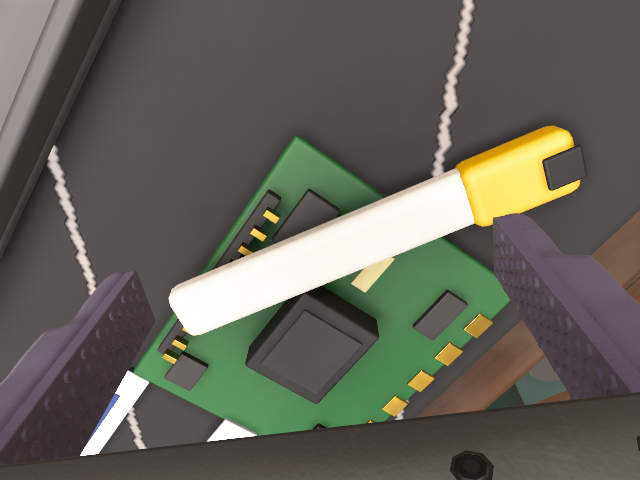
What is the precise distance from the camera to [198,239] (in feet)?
0.854

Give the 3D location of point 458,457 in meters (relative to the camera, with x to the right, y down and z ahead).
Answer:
(0.016, 0.025, 0.056)

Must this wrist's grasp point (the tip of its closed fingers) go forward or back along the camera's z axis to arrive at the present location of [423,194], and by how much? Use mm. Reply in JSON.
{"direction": "forward", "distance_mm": 72}

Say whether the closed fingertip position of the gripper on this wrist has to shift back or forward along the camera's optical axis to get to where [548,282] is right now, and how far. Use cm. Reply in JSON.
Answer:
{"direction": "back", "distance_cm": 4.4}

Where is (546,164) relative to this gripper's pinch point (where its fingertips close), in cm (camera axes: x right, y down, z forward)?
(10.2, -4.4, 6.2)

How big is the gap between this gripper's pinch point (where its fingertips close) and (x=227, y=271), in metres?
0.092

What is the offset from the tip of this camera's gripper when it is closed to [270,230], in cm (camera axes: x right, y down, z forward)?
(-2.4, -1.5, 9.9)

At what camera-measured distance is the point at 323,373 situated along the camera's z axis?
267mm

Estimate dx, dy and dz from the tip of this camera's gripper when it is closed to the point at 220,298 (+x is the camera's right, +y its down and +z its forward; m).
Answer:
(-0.047, 0.019, 0.084)

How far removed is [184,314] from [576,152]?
0.646ft

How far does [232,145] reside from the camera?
0.238m

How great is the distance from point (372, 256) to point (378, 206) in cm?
2.4

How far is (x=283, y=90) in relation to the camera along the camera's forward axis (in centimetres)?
22.6

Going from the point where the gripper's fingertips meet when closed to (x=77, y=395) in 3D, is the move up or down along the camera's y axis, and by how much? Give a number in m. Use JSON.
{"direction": "down", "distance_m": 0.027}

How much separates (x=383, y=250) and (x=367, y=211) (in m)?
0.021

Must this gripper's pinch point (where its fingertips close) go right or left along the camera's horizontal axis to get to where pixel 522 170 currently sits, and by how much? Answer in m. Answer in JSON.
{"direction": "right", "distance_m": 0.093}

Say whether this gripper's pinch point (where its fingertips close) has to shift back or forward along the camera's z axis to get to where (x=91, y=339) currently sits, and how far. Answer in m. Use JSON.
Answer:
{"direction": "back", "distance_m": 0.029}

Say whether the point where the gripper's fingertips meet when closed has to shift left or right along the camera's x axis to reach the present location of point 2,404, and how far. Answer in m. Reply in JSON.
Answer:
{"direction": "left", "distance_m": 0.064}

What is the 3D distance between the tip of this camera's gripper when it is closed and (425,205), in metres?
0.092

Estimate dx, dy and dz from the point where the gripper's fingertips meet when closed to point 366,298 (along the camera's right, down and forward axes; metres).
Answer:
(0.028, 0.023, 0.116)
